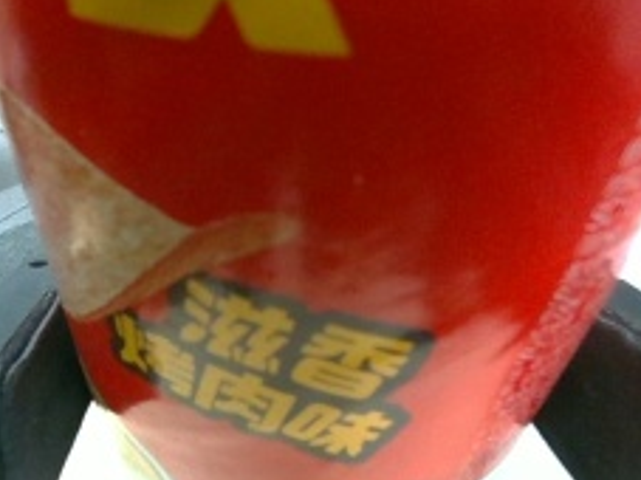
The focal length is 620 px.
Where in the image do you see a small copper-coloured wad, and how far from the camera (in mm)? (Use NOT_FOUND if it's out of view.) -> NOT_FOUND
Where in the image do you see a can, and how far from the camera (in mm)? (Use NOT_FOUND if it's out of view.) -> (x=331, y=179), 42 millimetres
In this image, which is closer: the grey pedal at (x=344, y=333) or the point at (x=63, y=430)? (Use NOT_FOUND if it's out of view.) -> NOT_FOUND
